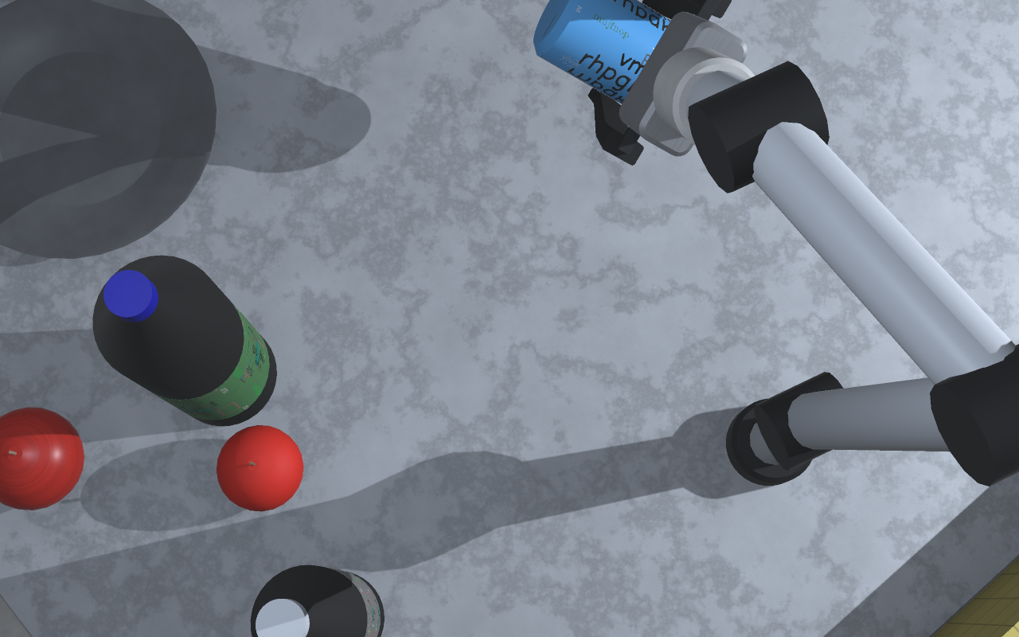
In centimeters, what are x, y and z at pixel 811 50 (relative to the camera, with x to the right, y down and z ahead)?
(26.6, -23.6, 123.3)

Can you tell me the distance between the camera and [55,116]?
47.68 inches

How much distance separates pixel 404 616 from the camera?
3.718ft

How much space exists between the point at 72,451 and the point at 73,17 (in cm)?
38.5

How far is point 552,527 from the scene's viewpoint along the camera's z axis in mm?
1148

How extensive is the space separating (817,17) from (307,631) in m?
0.717

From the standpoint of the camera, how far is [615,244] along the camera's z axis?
3.925 ft

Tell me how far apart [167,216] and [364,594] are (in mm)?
374

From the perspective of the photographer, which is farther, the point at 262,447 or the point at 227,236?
the point at 227,236

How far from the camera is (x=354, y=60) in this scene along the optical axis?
1.228m

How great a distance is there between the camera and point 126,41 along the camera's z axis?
4.002ft

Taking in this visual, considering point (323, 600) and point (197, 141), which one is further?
point (197, 141)

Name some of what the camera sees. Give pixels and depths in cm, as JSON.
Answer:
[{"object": "bottle", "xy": [184, 341], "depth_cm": 91.6}]

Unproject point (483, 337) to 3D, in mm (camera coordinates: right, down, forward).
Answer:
(-22, 16, 1179)

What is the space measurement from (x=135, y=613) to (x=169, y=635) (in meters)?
0.033

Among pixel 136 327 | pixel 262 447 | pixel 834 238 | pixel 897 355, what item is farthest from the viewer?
pixel 897 355

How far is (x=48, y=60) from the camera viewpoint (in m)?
1.221

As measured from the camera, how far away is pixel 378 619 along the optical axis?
42.38 inches
